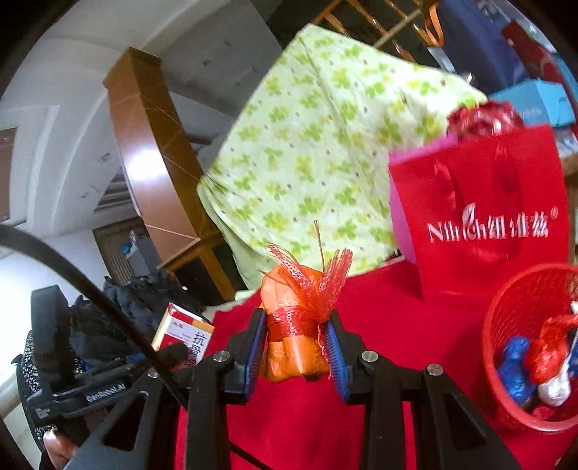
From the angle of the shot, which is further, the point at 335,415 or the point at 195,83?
the point at 195,83

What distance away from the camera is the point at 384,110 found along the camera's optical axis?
2.023 feet

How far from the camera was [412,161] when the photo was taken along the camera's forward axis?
1.154ft

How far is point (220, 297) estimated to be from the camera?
49.76 inches

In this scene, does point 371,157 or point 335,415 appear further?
point 371,157

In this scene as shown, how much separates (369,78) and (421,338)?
933 mm

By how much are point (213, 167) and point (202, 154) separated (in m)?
3.385

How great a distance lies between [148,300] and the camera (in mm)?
836

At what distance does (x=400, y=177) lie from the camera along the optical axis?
39.6cm

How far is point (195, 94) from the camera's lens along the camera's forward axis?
93.66 inches

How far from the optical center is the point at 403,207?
1.393 feet

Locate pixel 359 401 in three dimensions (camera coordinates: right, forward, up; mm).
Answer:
(24, 65, -53)

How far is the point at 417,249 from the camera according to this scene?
1.445 feet

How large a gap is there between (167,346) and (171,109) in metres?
1.851

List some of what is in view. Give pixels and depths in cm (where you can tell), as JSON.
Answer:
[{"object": "carton", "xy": [182, 334], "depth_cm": 18.9}, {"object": "red mesh basket", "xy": [524, 307]}, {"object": "red paper gift bag", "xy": [481, 213], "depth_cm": 27.8}]

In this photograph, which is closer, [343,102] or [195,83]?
[343,102]

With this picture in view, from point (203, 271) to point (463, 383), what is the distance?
1.289m

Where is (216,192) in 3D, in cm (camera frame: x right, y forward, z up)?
(-46.3, 127.1, 38.1)
